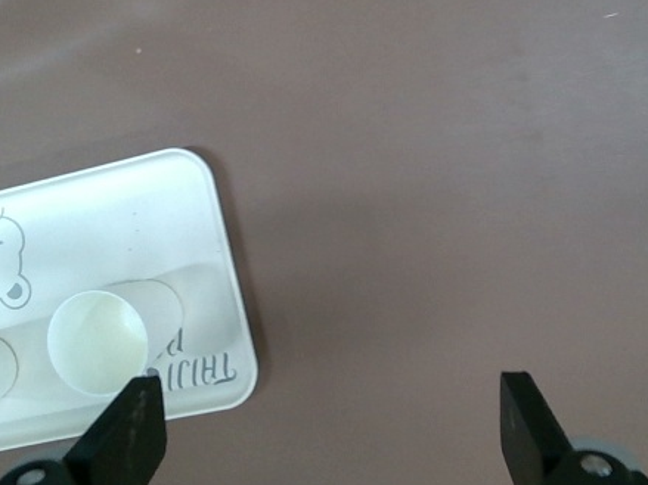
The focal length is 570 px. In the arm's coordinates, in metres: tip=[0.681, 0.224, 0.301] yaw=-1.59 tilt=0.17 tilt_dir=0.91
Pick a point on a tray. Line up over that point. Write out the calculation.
Tray: pixel (115, 211)
Going straight down, the gripper lands at: (402, 244)
Offset right in the image ~ -0.242 m
Offset up in the image ~ 0.027 m
Image right, in the arm's axes = (cos(yaw), sin(yaw)) = (cos(-1.59), sin(-1.59)) = (-0.019, -1.000)
Image up, in the arm's axes = (-sin(yaw), cos(yaw)) = (1.000, -0.019)
Move = offset right * image right + offset up * image up = -0.242 * (-0.019, -1.000) + 0.027 * (1.000, -0.019) = (0.032, 0.241) m
Target = tip + move = (0.681, 0.224) + (0.032, 0.241) = (0.713, 0.465) m
Distance to move = sqrt(0.032**2 + 0.241**2) = 0.243 m
Lined up before moving (within 0.02 m)? 0.243 >= 0.02, so no
